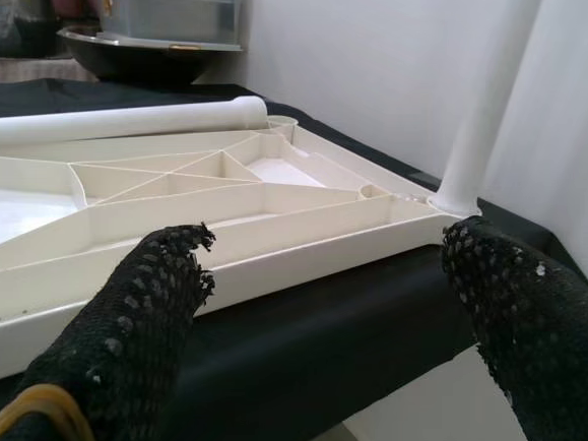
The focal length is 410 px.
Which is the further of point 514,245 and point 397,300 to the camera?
point 397,300

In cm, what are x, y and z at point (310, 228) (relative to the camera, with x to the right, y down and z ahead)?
(1.3, 0.6, 33.5)

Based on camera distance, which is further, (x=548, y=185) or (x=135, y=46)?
(x=135, y=46)

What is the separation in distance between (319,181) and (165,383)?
1.391 ft

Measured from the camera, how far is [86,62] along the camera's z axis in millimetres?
856

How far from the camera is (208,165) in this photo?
0.45 m

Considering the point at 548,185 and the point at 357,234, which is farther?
the point at 548,185

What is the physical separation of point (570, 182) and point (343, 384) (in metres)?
0.36

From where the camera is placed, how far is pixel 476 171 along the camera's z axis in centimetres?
35.7

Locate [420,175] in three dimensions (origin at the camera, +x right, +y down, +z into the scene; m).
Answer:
(0.180, -0.064, 0.584)

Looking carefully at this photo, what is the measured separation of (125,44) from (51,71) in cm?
36.2

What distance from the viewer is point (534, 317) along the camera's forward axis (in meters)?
0.07

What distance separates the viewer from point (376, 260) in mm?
345

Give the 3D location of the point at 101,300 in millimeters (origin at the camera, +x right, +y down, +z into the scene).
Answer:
(-32, 13, 68)

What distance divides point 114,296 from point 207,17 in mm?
980

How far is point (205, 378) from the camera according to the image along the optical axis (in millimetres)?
223

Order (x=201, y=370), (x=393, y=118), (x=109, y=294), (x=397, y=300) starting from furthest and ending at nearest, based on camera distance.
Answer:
(x=393, y=118)
(x=397, y=300)
(x=201, y=370)
(x=109, y=294)

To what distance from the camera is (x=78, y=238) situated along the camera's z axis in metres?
0.29

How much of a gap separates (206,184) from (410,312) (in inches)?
8.58

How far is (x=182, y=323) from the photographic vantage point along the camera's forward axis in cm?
8.4

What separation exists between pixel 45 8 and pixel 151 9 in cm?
39.7

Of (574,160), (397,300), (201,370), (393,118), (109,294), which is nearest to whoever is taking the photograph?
(109,294)

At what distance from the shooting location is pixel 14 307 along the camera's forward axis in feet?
0.70
